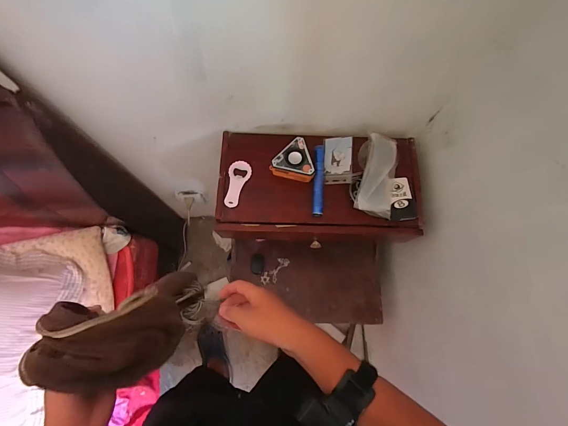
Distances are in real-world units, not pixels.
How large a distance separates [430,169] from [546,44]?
12.15 inches

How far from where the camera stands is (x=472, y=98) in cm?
50.6

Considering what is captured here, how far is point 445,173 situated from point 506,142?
0.520ft

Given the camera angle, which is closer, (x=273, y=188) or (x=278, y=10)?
(x=278, y=10)

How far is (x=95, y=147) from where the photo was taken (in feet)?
2.26

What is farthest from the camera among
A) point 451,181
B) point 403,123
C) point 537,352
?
point 403,123

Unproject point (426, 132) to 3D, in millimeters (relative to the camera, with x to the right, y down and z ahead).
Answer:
(315, -178, 666)

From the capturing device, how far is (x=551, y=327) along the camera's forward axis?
1.293 ft

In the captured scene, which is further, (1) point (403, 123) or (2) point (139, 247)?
(2) point (139, 247)

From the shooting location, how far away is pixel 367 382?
33.6 centimetres

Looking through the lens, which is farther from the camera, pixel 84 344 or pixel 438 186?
pixel 438 186

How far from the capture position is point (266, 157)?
0.64 metres

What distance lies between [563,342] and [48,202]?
38.95 inches

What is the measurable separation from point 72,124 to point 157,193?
0.41m

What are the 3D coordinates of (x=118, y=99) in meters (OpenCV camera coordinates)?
(-0.326, -0.224, 0.586)

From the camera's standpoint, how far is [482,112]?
49.1 cm

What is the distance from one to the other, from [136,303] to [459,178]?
0.57 meters

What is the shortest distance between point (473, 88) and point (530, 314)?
1.179 ft

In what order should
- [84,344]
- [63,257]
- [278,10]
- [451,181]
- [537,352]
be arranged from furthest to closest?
[63,257], [451,181], [278,10], [537,352], [84,344]

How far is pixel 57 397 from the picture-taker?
319 mm

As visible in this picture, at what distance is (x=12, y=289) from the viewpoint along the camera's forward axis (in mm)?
723

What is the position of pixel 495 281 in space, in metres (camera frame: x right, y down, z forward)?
(0.340, 0.109, 0.488)

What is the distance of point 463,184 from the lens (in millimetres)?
552
